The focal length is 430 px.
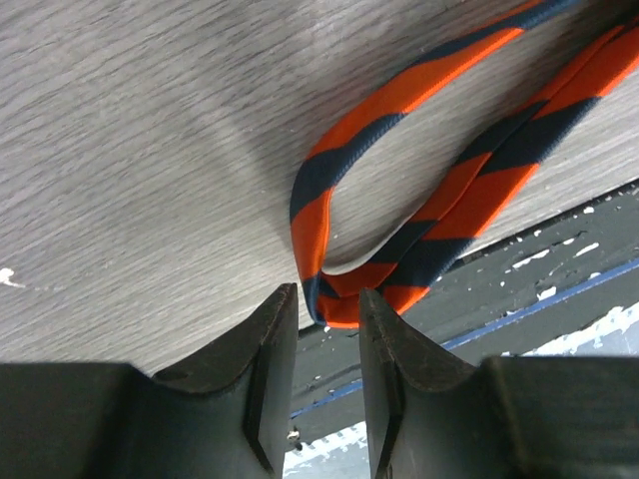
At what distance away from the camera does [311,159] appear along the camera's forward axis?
147mm

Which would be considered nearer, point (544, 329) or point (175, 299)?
point (175, 299)

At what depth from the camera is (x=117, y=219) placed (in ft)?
0.52

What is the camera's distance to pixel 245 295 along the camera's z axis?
0.20 meters

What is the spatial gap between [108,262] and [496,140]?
155mm

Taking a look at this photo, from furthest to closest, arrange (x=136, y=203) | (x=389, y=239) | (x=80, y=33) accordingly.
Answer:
(x=389, y=239) > (x=136, y=203) > (x=80, y=33)

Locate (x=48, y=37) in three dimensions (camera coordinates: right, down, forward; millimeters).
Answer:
(-74, -55, 119)

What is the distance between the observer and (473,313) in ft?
0.79

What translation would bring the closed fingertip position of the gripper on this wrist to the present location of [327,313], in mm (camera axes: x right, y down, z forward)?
(1, 12, 28)

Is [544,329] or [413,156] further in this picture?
[544,329]

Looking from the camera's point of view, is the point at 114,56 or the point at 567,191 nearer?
the point at 114,56

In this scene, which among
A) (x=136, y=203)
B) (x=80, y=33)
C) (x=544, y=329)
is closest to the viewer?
(x=80, y=33)

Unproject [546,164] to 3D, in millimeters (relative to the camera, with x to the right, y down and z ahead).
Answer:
(99, -33, 183)

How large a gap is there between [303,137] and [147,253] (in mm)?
77

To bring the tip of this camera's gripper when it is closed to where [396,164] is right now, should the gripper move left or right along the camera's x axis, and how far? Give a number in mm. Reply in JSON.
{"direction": "right", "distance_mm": 28}

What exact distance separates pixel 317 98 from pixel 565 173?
121mm

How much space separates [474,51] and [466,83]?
0.103 feet

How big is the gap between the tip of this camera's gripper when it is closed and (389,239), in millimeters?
48

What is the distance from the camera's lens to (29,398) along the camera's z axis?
33 mm

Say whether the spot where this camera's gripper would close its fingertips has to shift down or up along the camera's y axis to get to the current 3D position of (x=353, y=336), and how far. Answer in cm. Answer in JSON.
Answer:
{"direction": "down", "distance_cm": 3.4}

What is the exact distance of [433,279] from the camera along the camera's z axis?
0.550 feet

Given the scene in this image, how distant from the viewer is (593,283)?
24.5cm

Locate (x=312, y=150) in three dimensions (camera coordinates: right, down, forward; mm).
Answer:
(-2, -31, 150)

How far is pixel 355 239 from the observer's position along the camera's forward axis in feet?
0.62

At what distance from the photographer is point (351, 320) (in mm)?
179

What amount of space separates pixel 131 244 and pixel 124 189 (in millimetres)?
25
